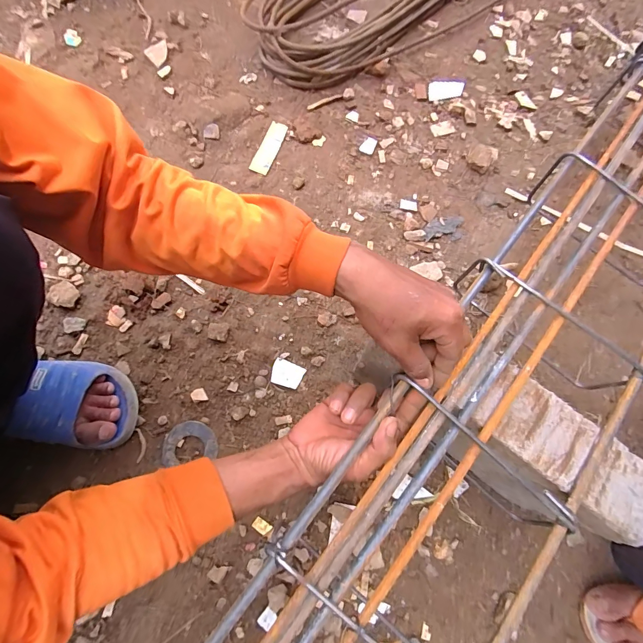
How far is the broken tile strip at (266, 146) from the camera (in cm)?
66.2
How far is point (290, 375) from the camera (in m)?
0.55
